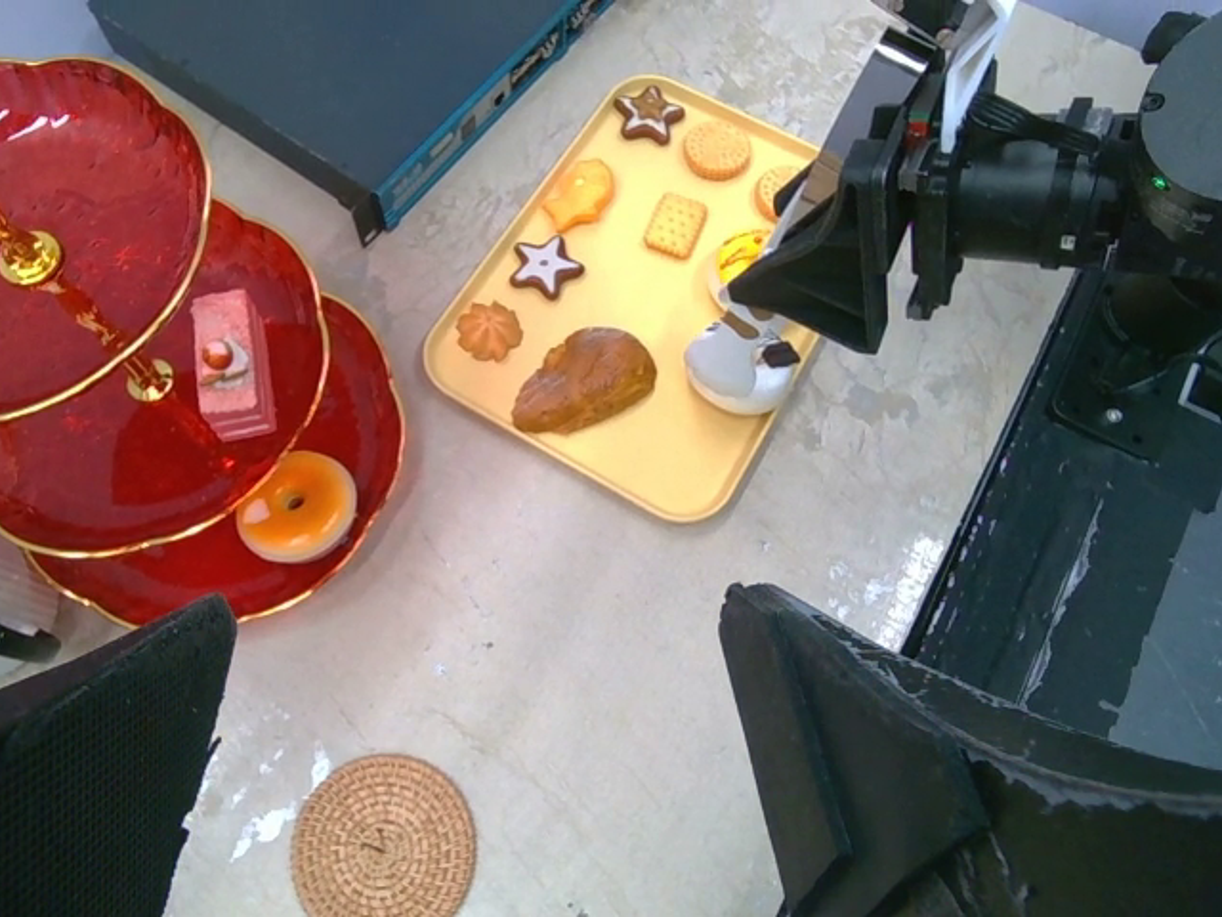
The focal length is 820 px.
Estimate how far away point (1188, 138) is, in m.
0.235
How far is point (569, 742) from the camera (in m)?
0.465
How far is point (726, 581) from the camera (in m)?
0.497
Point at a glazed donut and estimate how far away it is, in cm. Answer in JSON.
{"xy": [293, 516], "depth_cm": 47.0}
